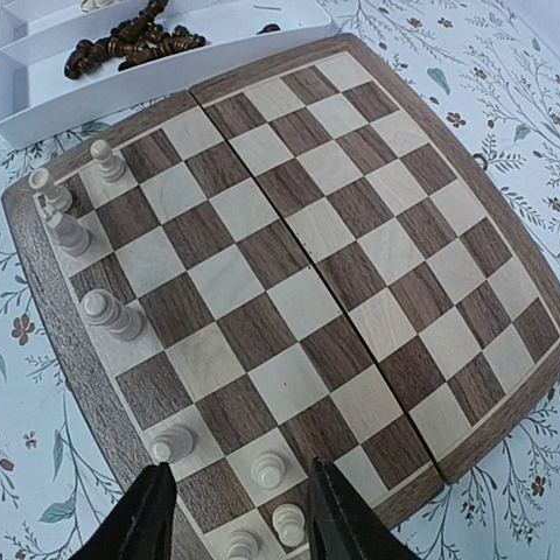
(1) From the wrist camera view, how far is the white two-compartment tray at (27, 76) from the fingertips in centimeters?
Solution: 35.3 cm
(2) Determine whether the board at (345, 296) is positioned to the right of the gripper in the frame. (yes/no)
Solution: yes
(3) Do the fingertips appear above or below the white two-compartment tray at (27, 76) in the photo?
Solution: below
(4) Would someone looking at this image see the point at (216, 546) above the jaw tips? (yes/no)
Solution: no
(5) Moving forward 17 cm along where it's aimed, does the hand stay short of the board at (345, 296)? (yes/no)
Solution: no
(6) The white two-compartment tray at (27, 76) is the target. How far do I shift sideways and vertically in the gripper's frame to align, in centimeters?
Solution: left 18.2 cm / up 12.5 cm
